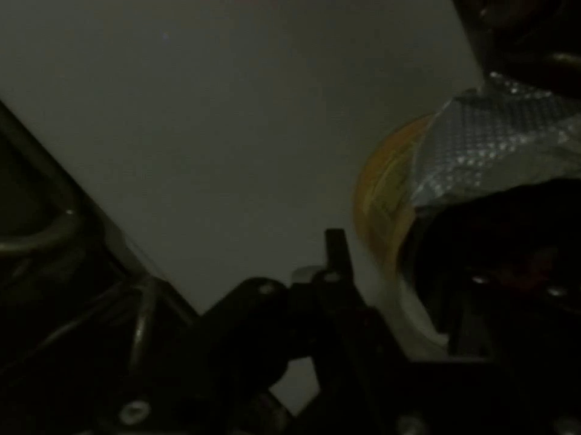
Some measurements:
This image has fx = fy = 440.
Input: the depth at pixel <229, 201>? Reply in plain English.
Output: It's roughly 20.0 cm from the lens.
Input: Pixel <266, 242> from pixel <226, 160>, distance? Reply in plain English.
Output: I get 4.4 cm.
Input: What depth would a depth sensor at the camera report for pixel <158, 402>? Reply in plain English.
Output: I'd say 8.3 cm.
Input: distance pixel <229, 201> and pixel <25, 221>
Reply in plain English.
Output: ~9.4 cm
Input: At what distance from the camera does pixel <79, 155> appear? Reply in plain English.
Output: It's about 18.3 cm away.
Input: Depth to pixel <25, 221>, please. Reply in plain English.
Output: 20.4 cm, roughly.
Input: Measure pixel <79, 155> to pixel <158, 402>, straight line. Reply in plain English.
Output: Estimated: 13.2 cm.
